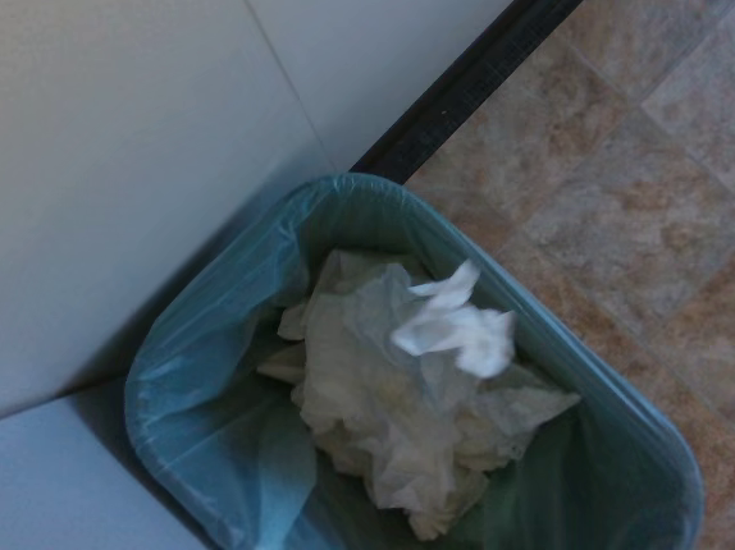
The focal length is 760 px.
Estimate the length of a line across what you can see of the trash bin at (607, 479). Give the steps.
Real size ≈ 31.4 cm
Opposite edges: (135, 361), (601, 361)
Size in the image = 601 − 135 = 466 px
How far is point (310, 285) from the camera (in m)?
0.716
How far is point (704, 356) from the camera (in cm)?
90.6
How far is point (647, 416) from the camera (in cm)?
52.1
